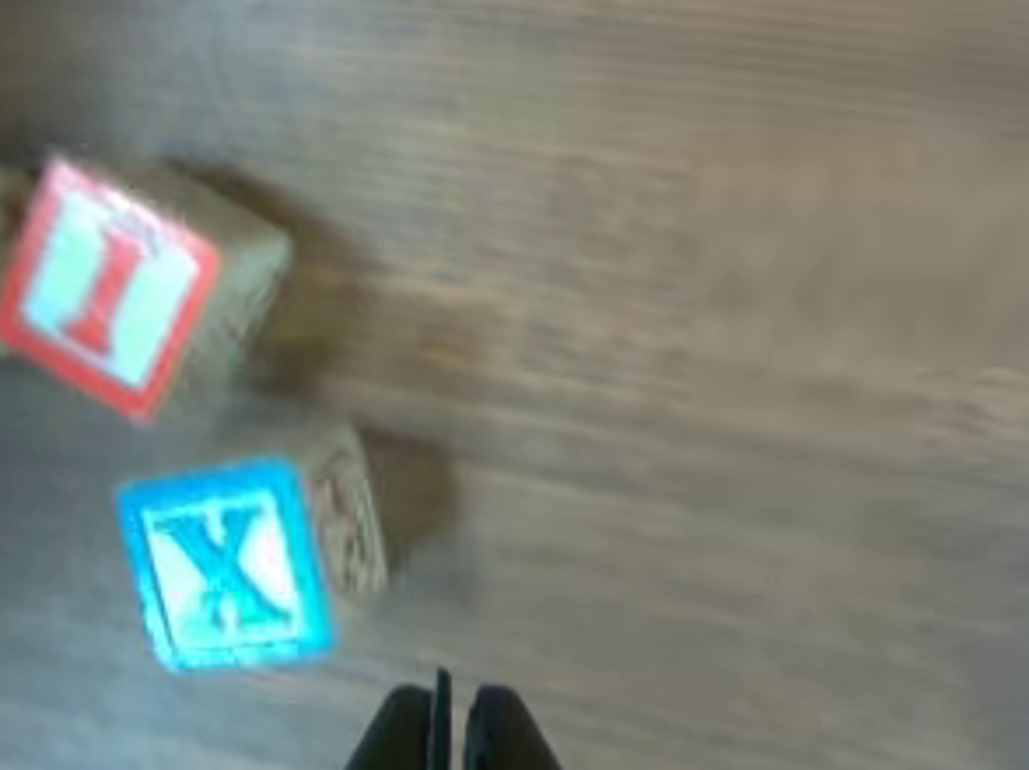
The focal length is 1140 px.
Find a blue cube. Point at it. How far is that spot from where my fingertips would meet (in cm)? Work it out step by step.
Where the fingertips would meet: pixel (452, 738), depth: about 9.5 cm
Blue cube: pixel (222, 540), depth: about 16.7 cm
Forward = object depth - fingertip depth = 16.7 - 9.5 = 7.2 cm
Right of the fingertips: about -3.4 cm
Down from the fingertips: about -0.3 cm
Total distance = sqrt(forward^2 + right^2 + down^2) = sqrt(7.2^2 + (-3.4)^2 + (-0.3)^2) = 8.0 cm
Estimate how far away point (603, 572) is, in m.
0.188
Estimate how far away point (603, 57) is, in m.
0.177
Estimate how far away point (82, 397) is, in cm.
20.3
